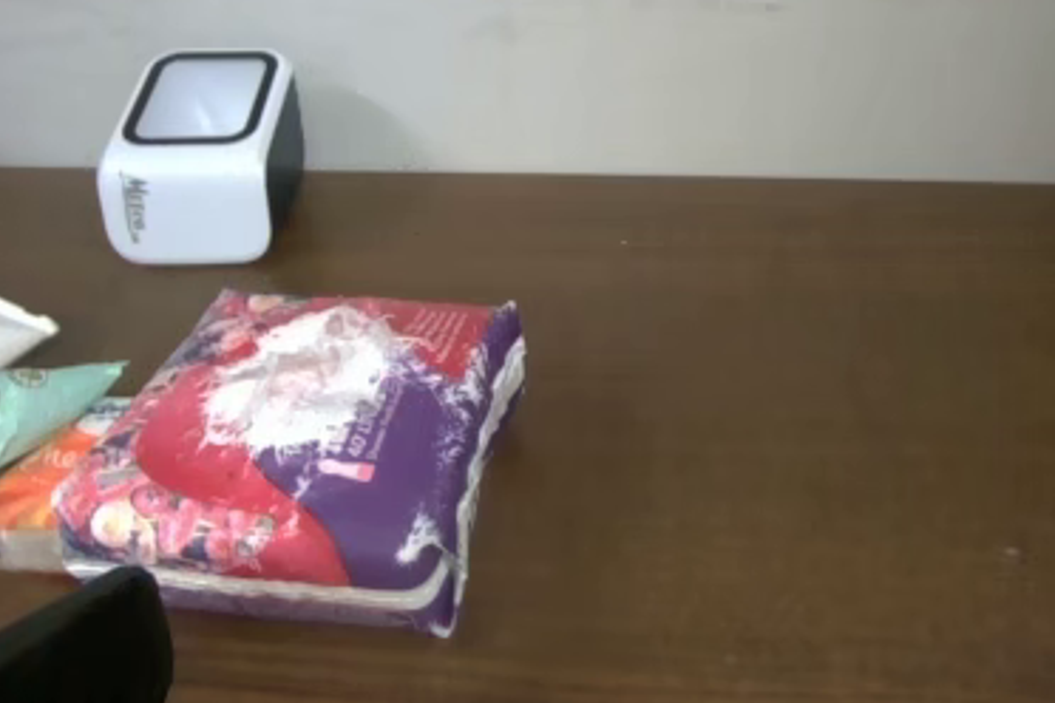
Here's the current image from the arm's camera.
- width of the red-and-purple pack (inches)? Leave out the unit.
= 4.7
